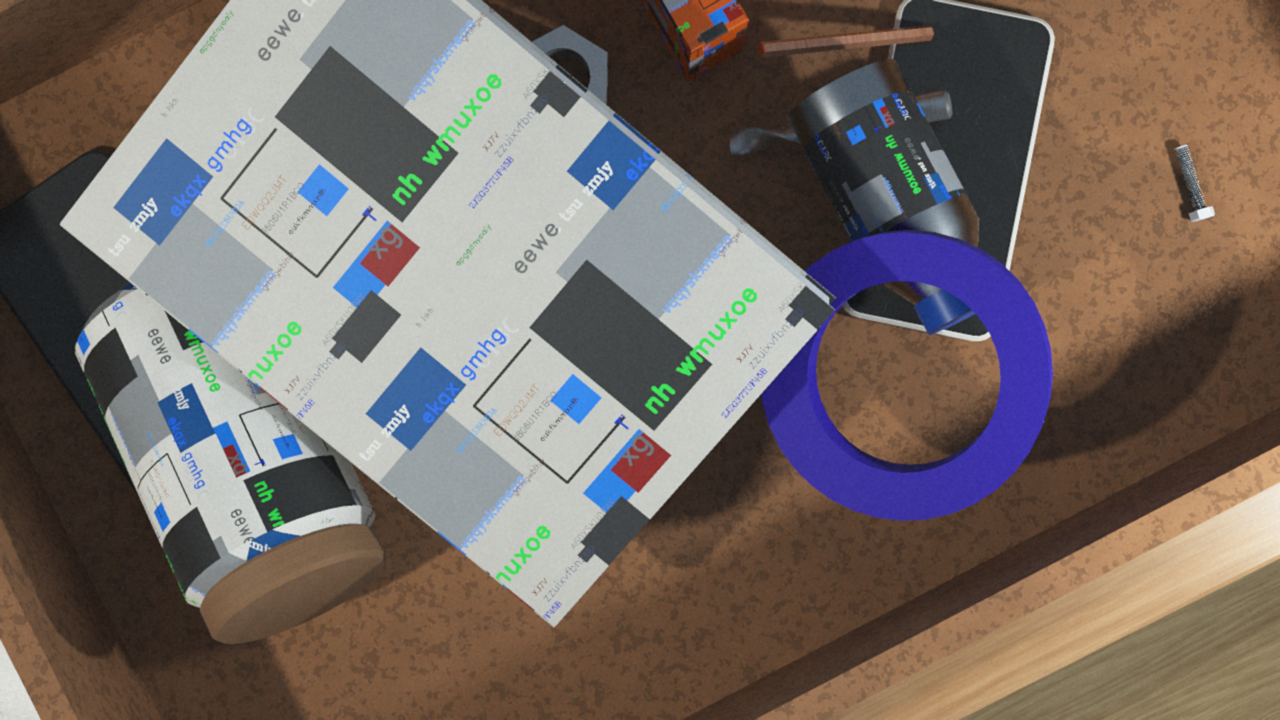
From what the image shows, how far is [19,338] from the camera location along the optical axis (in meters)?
0.982

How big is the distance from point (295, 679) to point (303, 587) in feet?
0.353

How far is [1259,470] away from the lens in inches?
33.87

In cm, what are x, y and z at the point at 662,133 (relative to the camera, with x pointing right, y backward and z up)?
(1.0, -98.5, 9.9)

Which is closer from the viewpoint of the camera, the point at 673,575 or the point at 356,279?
the point at 356,279

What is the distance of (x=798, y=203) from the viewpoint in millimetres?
983

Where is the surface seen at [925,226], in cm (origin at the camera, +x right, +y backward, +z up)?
(11.5, -90.3, 5.4)

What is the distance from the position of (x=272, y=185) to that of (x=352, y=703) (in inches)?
9.62

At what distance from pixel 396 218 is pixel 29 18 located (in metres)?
0.174

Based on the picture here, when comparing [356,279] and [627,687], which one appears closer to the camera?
[356,279]

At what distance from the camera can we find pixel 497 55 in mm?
840

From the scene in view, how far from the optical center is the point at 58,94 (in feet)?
3.236

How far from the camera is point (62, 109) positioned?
0.986 meters

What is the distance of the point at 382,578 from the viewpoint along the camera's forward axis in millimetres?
977

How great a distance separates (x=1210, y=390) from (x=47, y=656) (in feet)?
1.637

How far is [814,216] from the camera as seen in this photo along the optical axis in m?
0.983
